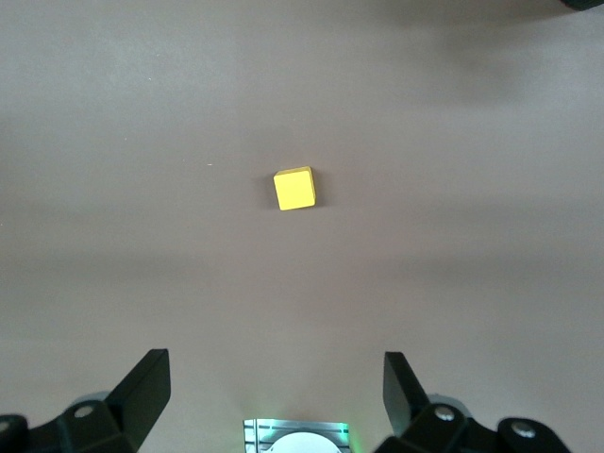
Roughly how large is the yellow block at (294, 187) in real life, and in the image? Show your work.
Actual span ≈ 5.5 cm
Opposite edges: (291, 169), (298, 208)
Span in pixels = √((298 - 291)² + (208 - 169)²) = 40 px
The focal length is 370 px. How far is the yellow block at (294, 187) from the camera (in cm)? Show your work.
Distance from the camera = focal length × actual span / span in pixels = 370 × 5.5 / 40 = 50.9 cm
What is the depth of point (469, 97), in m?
0.504
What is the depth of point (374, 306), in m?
0.605
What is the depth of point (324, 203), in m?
0.559
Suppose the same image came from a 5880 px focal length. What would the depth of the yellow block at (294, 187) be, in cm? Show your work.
Distance from the camera = focal length × actual span / span in pixels = 5880 × 5.5 / 40 = 808.5 cm
